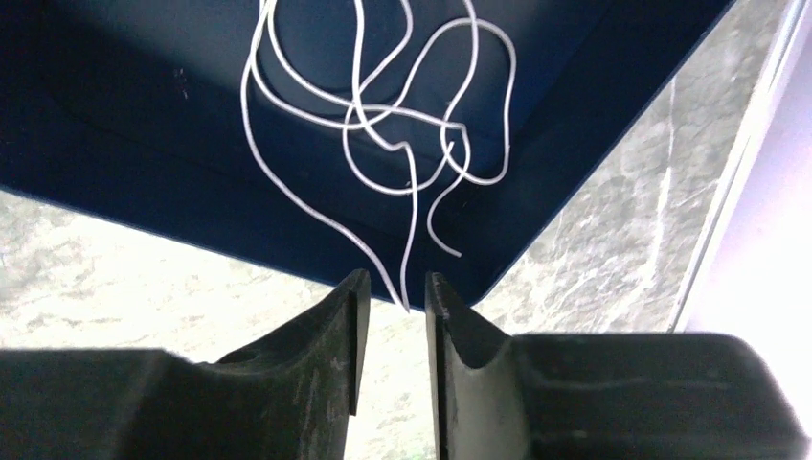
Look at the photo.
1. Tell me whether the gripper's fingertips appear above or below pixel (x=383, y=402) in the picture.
Above.
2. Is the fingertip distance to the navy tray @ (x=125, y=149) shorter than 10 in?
Yes.
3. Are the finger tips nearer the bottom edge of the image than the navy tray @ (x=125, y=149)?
Yes.
